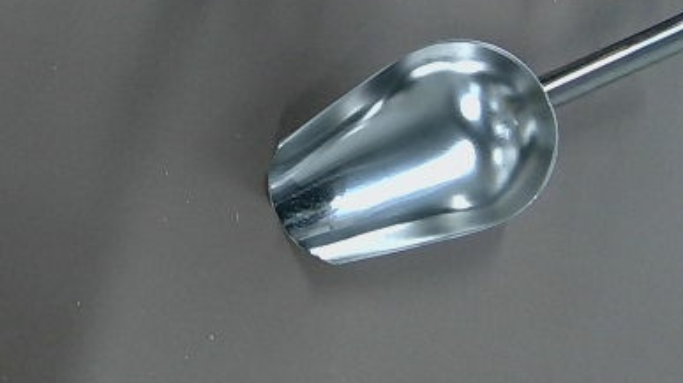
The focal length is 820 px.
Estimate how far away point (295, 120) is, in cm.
44.3
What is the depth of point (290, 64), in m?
0.45
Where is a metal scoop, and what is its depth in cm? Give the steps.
Location: (435, 150)
Edges: (465, 41), (522, 210)
Apparent size = √((522 - 465)² + (210 - 41)²) = 178 px
Physical size ≈ 9.0 cm
Depth = focal length · physical size / apparent size = 820 · 9.0 / 178 = 41.5 cm
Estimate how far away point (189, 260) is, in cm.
42.2
